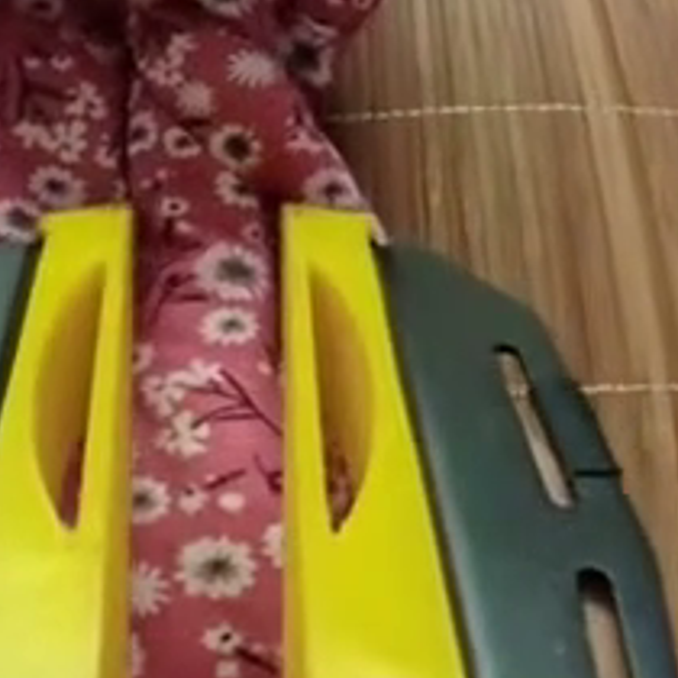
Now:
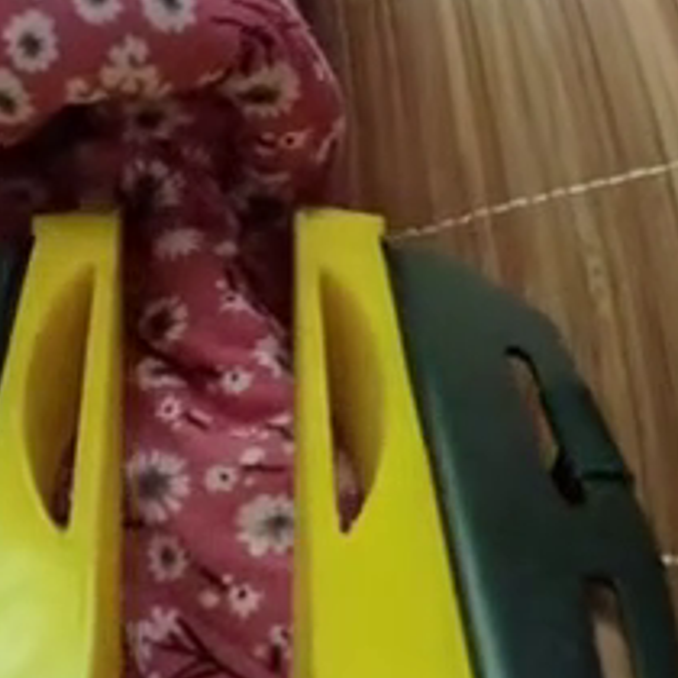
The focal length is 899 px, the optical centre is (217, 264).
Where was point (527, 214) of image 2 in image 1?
[468, 119]
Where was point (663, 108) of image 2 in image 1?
[584, 67]
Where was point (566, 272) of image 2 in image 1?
[498, 169]
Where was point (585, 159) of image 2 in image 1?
[520, 89]
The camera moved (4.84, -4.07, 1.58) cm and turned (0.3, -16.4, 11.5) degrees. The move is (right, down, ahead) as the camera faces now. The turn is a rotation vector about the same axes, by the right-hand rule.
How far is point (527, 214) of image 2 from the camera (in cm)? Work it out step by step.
Match in image 1: (468, 119)
Lens distortion: too large to triangulate
Estimated depth ~ 17.0 cm
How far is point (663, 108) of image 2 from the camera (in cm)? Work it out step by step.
Match in image 1: (584, 67)
Lens distortion: too large to triangulate
Estimated depth ~ 16.4 cm
